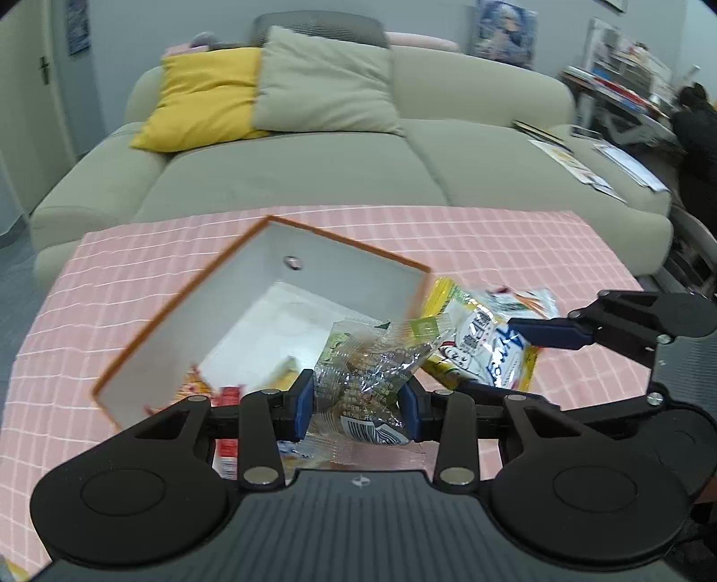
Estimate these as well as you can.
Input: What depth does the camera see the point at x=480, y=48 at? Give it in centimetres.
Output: About 104.1 cm
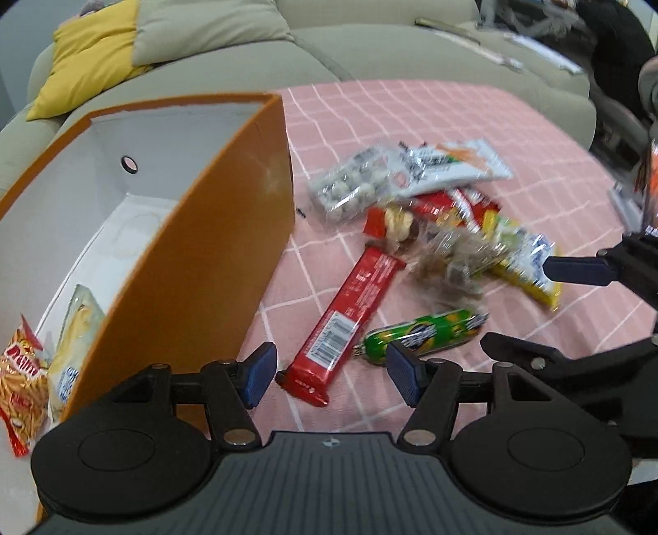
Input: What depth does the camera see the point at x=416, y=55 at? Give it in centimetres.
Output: About 56.5 cm
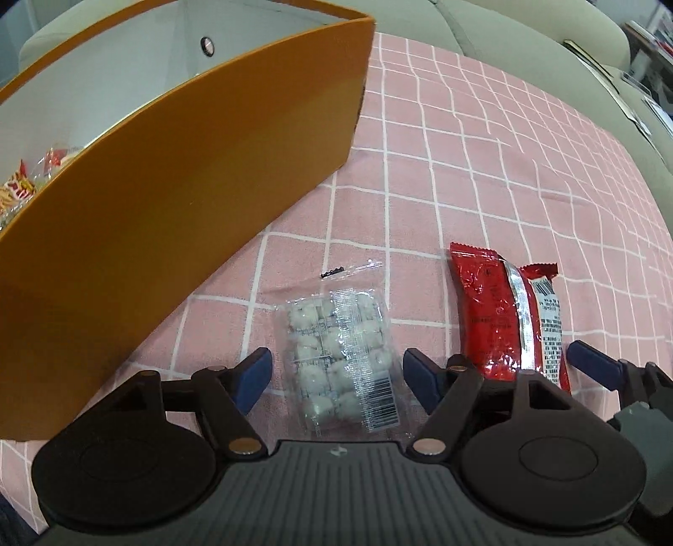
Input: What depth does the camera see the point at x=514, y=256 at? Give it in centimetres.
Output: About 20.5 cm
